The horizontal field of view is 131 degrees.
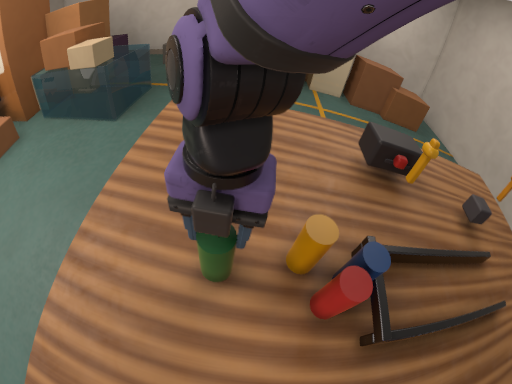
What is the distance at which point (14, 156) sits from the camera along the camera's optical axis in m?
1.300

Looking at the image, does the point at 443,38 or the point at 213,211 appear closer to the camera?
the point at 213,211

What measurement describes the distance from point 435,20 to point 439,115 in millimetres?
1902

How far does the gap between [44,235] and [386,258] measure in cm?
167.8

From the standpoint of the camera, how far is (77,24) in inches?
58.33

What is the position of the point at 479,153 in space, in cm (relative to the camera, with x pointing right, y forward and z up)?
(330.2, 210.8, 56.9)

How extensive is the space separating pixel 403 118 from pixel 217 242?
3.576 m

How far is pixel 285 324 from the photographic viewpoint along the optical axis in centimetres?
28.2

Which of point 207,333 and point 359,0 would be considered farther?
point 207,333

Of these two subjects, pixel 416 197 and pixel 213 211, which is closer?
pixel 213 211

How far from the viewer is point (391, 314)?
301mm

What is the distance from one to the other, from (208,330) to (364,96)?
338.1 cm

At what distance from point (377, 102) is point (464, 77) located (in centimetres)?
192.0

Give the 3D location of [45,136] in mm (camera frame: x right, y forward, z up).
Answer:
(-2181, 1550, 575)

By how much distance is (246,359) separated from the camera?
0.791ft

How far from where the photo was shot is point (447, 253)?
0.356 meters

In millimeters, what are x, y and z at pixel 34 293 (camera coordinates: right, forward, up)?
(-1231, 716, -564)

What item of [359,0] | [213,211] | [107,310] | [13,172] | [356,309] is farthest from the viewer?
[13,172]

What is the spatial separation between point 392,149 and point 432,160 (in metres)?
0.472

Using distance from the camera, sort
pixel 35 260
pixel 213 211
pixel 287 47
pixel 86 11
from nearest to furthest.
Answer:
pixel 287 47, pixel 213 211, pixel 35 260, pixel 86 11

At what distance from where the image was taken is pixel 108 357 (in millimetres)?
200

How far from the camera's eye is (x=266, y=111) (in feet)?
0.440

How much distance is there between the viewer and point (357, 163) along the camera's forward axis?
22.64 inches
